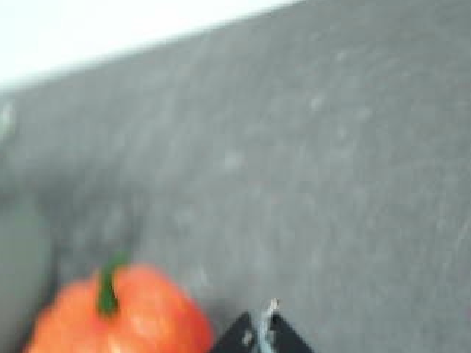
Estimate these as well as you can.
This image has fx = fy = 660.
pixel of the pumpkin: 113,352
